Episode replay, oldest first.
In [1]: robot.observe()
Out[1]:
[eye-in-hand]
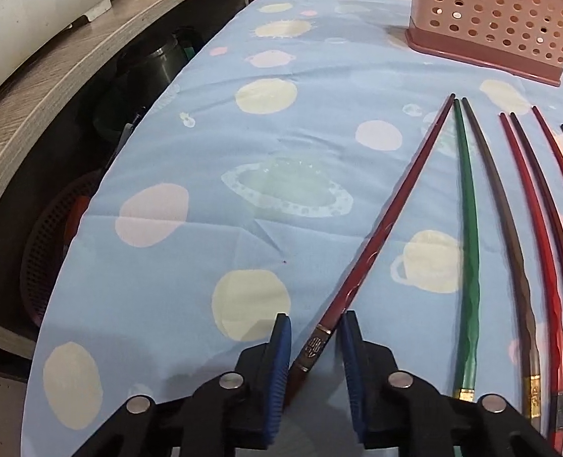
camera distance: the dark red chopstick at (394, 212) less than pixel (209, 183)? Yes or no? yes
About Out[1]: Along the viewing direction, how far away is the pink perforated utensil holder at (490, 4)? The picture puts the pink perforated utensil holder at (490, 4) at a depth of 178 mm.
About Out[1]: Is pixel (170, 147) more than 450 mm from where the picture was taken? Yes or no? no
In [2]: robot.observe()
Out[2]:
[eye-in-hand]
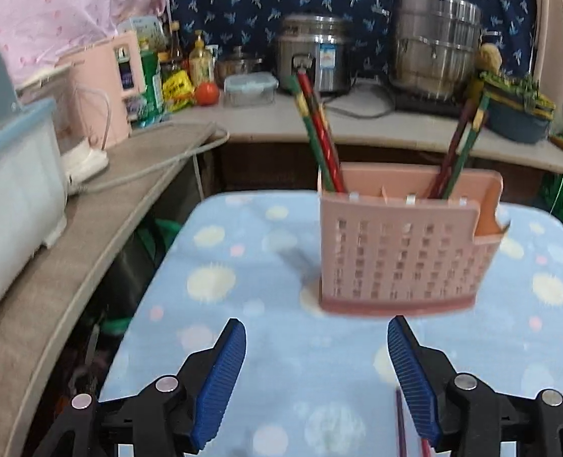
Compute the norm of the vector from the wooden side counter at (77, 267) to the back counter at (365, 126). The straight-line distance between the wooden side counter at (77, 267) and the back counter at (365, 126) is 646 mm.
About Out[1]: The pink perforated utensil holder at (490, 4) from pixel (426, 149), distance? distance from the pink perforated utensil holder at (490, 4) to pixel (426, 149) is roughly 184 mm
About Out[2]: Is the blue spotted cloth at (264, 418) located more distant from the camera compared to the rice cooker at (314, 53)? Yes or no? no
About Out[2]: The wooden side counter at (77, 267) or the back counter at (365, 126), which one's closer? Between the wooden side counter at (77, 267) and the back counter at (365, 126), the nearer to the camera turns out to be the wooden side counter.
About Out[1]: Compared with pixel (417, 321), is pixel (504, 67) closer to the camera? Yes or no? no
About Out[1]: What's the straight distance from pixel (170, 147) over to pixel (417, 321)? The segment joining pixel (170, 147) and pixel (417, 321) has a length of 184 mm.
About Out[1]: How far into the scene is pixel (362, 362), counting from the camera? Looking through the camera, pixel (362, 362) is about 86 mm away.
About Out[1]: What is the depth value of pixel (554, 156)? Pixel (554, 156) lies at roughly 161 mm from the camera.
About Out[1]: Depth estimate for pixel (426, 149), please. The picture puts pixel (426, 149) at a depth of 174 mm.
